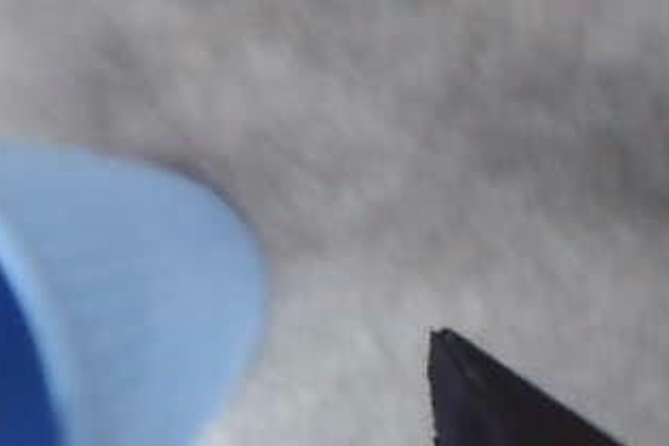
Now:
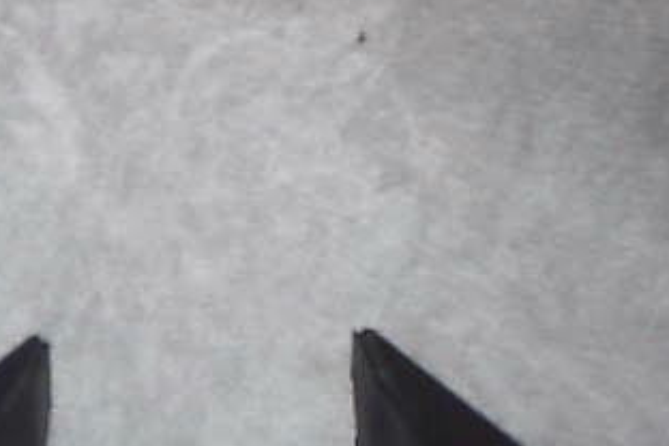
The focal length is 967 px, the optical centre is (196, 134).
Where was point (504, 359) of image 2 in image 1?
[589, 235]
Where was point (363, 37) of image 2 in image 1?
out of view
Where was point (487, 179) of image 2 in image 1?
out of view
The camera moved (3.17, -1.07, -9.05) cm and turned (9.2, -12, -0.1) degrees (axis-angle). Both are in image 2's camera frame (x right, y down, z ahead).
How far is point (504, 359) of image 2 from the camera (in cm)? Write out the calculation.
Same point in image 1: (589, 235)
Lens distortion: small
With the camera's turn undone = (589, 235) rotated by (-9.2, 12, 0.1) degrees = (870, 420)
Shift in x = 870 − 504 = 366 px
Pixels from centre = 870 − 196 = 674 px
Depth = (focal length × move right − pixels from centre × move ahead) ÷ shift = (967 × 3.17 − 674 × (-9.05)) ÷ 366 = (3065.39 − (-6099.7)) ÷ 366 = 9165.09 ÷ 366 = 25.0 cm
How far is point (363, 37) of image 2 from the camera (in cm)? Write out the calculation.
Same point in image 1: out of view, so can't triangulate
Depth ≈ 28.7 cm
